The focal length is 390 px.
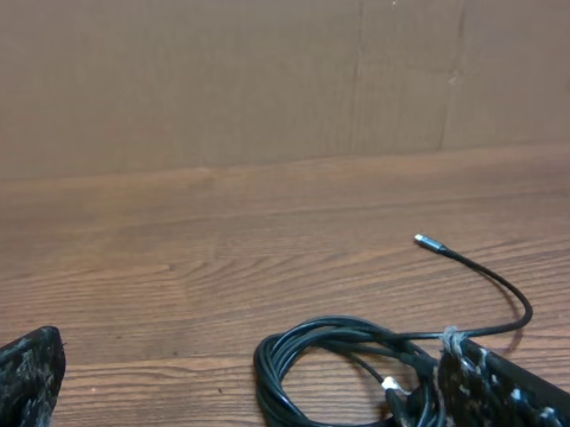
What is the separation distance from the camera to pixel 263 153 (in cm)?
60.7

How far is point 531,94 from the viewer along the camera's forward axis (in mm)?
611

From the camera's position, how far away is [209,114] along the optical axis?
0.567 m

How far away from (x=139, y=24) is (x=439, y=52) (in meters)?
0.420

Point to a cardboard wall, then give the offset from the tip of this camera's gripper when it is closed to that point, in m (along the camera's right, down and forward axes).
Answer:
(232, 82), offset (-0.068, -0.222, 0.454)

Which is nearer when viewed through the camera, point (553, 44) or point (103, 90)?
point (103, 90)

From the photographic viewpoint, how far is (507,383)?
0.073 meters

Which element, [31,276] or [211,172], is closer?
[31,276]

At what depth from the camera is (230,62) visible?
1.757 ft

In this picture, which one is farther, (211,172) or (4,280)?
(211,172)

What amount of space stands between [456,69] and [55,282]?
594 millimetres

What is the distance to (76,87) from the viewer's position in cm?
52.7

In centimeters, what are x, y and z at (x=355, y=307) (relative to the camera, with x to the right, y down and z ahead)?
(6.0, 8.1, 33.7)

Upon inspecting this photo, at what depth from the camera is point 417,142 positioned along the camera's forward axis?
24.68 inches

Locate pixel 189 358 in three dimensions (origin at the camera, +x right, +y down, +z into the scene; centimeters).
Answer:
(-7.4, 11.2, 29.3)

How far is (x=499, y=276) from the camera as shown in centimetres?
36.3

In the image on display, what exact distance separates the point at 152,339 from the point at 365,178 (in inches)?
14.31

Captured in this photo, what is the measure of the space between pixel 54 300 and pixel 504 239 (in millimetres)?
457
